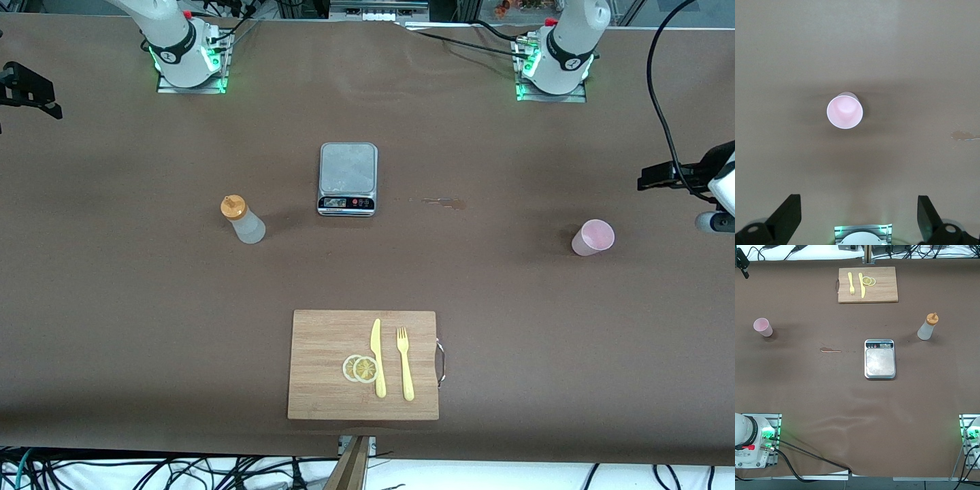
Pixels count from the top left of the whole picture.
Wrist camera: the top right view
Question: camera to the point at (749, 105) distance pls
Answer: 511 millimeters

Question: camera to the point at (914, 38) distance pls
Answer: 449 millimeters

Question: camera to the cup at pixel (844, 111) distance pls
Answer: 510 millimeters

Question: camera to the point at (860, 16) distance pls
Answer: 434 millimeters

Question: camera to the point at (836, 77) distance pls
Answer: 485 millimeters

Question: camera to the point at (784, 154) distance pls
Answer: 562 millimeters

